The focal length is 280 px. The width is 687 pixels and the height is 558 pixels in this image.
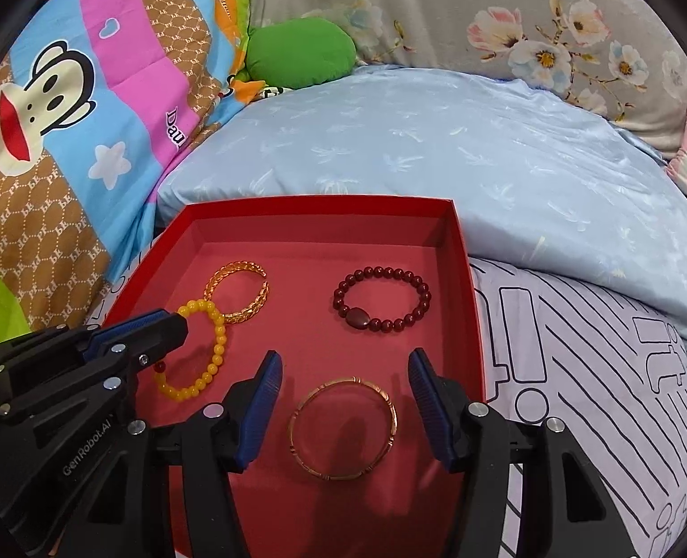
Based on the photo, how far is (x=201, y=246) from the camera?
25.7 centimetres

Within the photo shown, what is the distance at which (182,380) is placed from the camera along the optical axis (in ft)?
0.534

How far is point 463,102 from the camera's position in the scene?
0.441m

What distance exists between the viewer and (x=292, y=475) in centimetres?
12.1

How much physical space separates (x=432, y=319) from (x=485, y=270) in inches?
2.64

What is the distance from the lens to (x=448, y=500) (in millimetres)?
100

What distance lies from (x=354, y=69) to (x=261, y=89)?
13.20 inches

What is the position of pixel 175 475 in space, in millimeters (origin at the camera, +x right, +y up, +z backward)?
(-106, -122, -117)

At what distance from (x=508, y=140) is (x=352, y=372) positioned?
36.6 centimetres

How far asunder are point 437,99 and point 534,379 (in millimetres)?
535

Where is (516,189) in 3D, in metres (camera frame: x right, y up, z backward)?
(0.168, 0.089, -0.223)

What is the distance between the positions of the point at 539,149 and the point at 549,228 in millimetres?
205

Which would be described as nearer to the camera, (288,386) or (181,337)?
(181,337)

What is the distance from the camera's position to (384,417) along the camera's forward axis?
0.139 metres

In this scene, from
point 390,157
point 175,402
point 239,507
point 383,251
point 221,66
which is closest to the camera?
point 239,507

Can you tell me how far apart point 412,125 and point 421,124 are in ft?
0.052

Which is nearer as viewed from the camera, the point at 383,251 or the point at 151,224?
the point at 383,251

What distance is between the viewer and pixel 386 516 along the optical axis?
10.1cm

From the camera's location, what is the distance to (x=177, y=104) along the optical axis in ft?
1.031

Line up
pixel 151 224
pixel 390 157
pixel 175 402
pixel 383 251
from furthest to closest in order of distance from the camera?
pixel 151 224
pixel 390 157
pixel 383 251
pixel 175 402

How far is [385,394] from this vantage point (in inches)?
5.77

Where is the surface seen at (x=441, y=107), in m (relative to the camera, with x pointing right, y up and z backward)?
(0.173, 0.307, -0.406)

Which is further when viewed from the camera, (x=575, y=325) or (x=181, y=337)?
(x=575, y=325)
